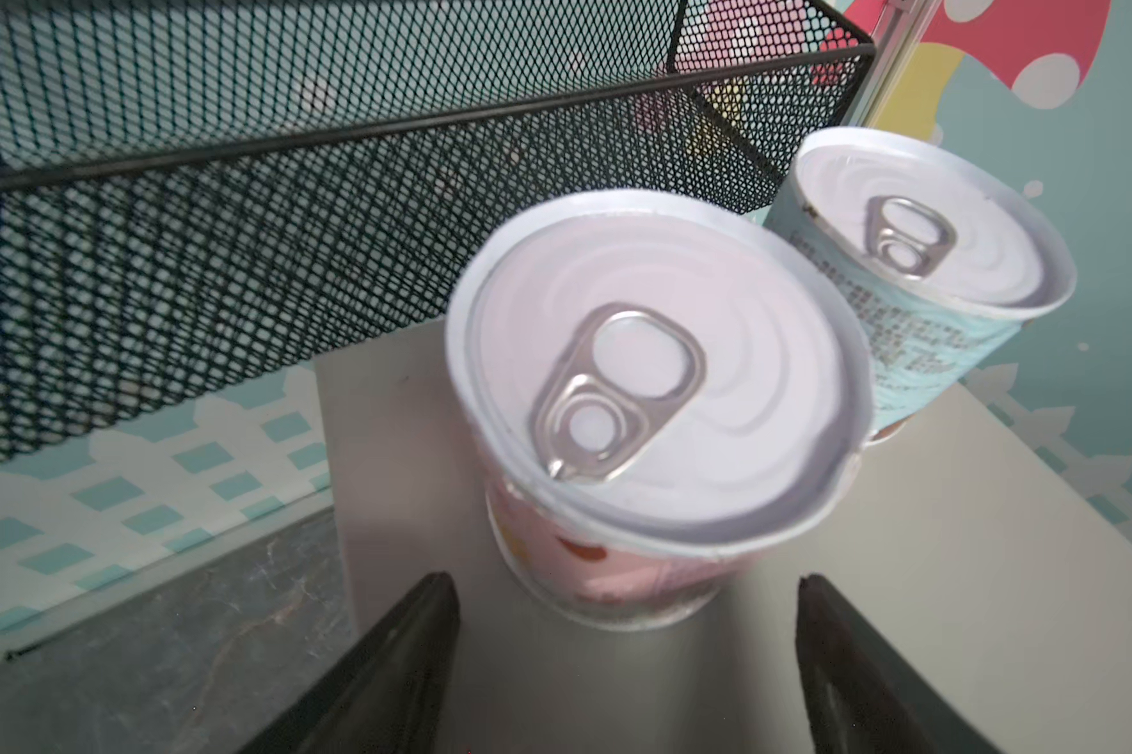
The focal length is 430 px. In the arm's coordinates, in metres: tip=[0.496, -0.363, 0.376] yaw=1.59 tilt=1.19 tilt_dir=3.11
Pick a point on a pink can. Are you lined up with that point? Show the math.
Pink can: at (654, 385)
Spot straight below the gripper: (618, 604)
Gap right in the picture ≈ -0.001 m
Gap up in the picture ≈ 0.019 m
Picture right, in the arm's axes = (cos(yaw), sin(yaw)) = (cos(1.59), sin(1.59)) = (-0.019, 1.000)
Picture up, in the arm's axes = (-sin(yaw), cos(yaw)) = (-1.000, -0.019)
Move = gap right * picture right + gap up * picture up = -0.001 * (-0.019, 1.000) + 0.019 * (-1.000, -0.019) = (-0.019, -0.001) m
New position = tip + move = (0.496, -0.363) + (-0.019, -0.001) = (0.477, -0.364) m
Distance to move = sqrt((-0.019)^2 + (-0.001)^2) = 0.019 m
Lined up (within 0.02 m)? 0.019 < 0.02, so yes
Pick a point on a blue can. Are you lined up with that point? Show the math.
Blue can: at (932, 252)
Spot straight below the gripper: (618, 604)
Gap right in the picture ≈ 0.071 m
Gap up in the picture ≈ 0.063 m
Picture right, in the arm's axes = (cos(yaw), sin(yaw)) = (cos(1.59), sin(1.59)) = (-0.019, 1.000)
Picture up, in the arm's axes = (-sin(yaw), cos(yaw)) = (-1.000, -0.019)
Move = gap right * picture right + gap up * picture up = 0.071 * (-0.019, 1.000) + 0.063 * (-1.000, -0.019) = (-0.064, 0.070) m
New position = tip + move = (0.496, -0.363) + (-0.064, 0.070) = (0.432, -0.293) m
Distance to move = sqrt((-0.064)^2 + 0.070^2) = 0.095 m
Lined up (within 0.02 m)? 0.095 >= 0.02, so no
